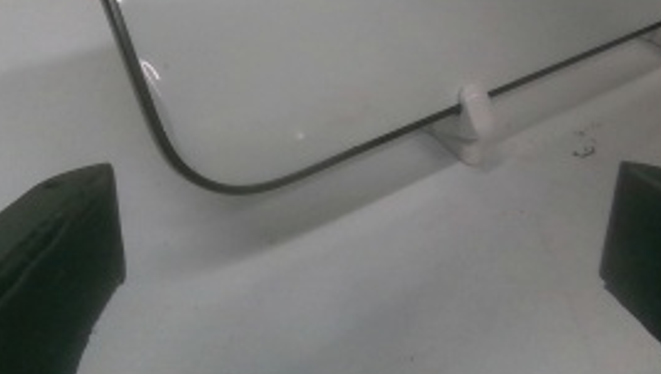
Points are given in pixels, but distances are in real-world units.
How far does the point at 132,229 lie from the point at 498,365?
0.452ft

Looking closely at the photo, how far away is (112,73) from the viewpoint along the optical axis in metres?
0.27

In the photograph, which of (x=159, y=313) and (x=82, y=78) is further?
(x=82, y=78)

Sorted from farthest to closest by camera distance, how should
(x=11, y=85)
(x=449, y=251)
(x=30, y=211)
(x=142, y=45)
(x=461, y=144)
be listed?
(x=11, y=85) > (x=461, y=144) > (x=449, y=251) > (x=142, y=45) > (x=30, y=211)

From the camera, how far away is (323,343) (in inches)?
7.03

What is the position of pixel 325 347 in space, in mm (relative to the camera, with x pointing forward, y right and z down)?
(177, -2, 52)

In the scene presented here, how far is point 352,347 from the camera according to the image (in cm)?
17.8

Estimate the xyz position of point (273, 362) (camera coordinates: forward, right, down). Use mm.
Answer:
(173, -18, 55)

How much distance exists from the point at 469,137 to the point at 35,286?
7.38 inches

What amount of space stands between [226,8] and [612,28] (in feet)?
0.63

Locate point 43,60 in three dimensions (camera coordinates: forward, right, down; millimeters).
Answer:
(270, -150, -66)

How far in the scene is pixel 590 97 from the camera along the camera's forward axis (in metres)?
0.28

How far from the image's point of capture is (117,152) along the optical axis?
0.23 meters

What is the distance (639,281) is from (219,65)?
13.4 cm

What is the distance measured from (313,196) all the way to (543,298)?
92 millimetres

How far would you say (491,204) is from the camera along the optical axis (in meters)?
0.22

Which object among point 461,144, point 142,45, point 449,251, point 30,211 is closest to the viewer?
point 30,211

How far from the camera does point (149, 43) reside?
0.17m

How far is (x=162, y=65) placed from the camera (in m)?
0.17

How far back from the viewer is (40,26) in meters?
0.29

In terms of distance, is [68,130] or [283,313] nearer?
[283,313]

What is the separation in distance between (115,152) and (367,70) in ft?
0.38

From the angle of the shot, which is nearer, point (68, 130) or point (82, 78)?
point (68, 130)
